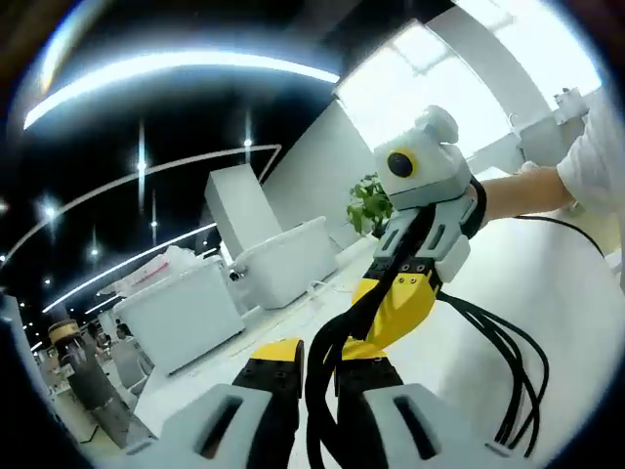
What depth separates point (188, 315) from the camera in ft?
1.696

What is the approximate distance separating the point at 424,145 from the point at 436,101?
98.48 inches

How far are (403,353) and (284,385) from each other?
0.198m

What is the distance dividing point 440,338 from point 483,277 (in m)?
0.126

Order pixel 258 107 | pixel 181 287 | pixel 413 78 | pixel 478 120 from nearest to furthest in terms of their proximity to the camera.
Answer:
pixel 181 287, pixel 478 120, pixel 413 78, pixel 258 107

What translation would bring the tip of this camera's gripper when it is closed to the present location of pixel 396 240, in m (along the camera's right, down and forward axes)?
(0.067, -0.048, 0.037)

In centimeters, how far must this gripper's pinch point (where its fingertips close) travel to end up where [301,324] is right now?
38.0

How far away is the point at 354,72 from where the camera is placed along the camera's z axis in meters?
2.140

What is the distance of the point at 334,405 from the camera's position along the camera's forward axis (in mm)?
167

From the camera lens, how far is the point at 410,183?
0.154 meters

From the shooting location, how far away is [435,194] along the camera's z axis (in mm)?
146

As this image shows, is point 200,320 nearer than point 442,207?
No

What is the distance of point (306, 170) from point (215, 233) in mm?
3384

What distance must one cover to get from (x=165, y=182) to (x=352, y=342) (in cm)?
377.6

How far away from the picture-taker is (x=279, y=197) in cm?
428.3

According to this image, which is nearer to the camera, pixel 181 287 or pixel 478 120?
pixel 181 287

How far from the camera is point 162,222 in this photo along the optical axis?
352.3 cm

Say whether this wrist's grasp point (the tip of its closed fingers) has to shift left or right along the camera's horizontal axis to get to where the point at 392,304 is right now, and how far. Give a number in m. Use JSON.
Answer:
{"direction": "right", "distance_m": 0.045}

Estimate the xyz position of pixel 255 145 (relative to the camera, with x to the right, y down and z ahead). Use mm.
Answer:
(-1067, -1554, 3076)

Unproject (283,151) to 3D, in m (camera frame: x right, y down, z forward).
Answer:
(-0.689, -1.670, 3.707)

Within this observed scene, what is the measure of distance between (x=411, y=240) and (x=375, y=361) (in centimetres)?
11.0

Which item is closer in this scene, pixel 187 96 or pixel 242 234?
pixel 187 96

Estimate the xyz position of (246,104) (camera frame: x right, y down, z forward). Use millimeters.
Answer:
(-955, -1761, 2164)

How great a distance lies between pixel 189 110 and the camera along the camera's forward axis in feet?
5.693

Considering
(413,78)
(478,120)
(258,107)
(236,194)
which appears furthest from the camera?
(236,194)

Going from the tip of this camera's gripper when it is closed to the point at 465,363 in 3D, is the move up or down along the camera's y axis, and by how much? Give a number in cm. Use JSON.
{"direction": "down", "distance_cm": 6.6}

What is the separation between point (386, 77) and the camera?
1926mm
